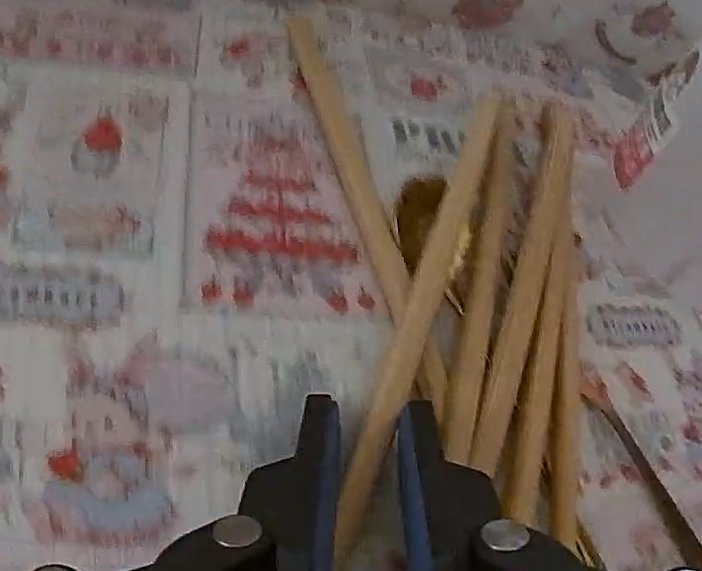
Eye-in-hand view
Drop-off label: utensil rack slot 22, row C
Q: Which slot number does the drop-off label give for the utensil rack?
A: The label gives slot 22.
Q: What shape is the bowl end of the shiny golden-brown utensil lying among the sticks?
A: Rounded oval
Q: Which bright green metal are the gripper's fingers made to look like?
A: The gripper's fingers are not green; they are black with blue inner faces.
Q: How far apart are the point at (444, 157) and the point at (573, 394) in real space, point to point?
A: approximately 86 millimeters
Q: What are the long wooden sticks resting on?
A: A patterned printed covering
Q: Let me know whether the point at (573, 394) is farther from the camera than 300 millimeters. True or false?
A: false
